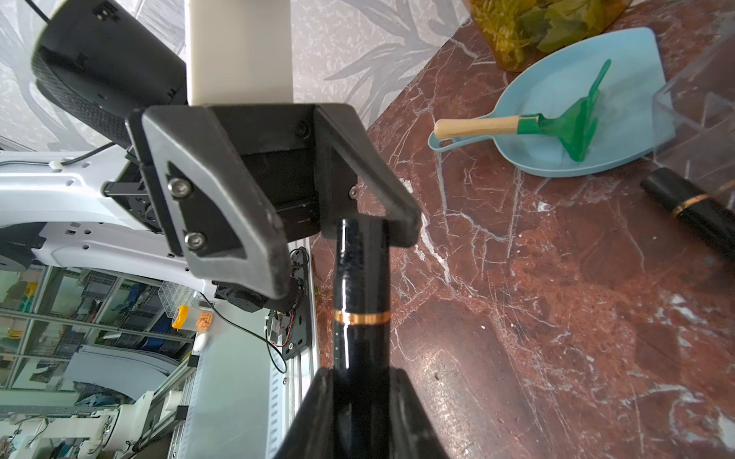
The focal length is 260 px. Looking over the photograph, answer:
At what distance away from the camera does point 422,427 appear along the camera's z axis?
66mm

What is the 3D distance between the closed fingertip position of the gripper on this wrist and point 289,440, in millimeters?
37

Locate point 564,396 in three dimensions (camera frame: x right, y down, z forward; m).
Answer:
(0.153, 0.115, 0.192)

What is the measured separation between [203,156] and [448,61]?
493mm

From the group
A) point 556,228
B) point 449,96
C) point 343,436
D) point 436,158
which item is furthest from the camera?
point 449,96

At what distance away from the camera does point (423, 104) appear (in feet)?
1.49

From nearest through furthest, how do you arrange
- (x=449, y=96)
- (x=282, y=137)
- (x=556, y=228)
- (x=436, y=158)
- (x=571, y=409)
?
(x=282, y=137), (x=571, y=409), (x=556, y=228), (x=436, y=158), (x=449, y=96)

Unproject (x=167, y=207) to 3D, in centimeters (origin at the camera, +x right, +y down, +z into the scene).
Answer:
(-8.1, -0.9, 10.9)

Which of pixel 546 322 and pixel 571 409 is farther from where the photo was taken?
pixel 546 322

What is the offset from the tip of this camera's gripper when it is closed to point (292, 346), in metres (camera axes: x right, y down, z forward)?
(-0.112, 0.130, 0.337)

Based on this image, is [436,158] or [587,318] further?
[436,158]

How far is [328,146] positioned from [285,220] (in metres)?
0.04

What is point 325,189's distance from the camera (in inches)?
5.51

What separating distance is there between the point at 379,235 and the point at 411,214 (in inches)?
0.52

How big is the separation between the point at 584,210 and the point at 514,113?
138 millimetres

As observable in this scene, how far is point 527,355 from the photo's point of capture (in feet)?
0.71

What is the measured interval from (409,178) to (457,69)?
0.618 feet

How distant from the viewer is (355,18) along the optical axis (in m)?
0.49

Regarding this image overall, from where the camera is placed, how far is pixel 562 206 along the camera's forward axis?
24.1 cm

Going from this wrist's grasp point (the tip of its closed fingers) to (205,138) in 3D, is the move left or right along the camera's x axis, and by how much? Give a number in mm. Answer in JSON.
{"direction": "left", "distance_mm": 52}

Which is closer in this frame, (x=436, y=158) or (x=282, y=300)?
(x=436, y=158)

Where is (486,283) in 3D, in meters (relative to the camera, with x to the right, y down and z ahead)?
(0.130, 0.050, 0.262)

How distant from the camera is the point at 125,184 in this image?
215 mm

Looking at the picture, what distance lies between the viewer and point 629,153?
0.693 ft

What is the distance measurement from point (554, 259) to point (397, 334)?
0.18 metres

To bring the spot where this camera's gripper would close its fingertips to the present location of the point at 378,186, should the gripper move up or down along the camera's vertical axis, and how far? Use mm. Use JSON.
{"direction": "up", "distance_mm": 66}

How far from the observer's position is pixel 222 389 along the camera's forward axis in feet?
1.86
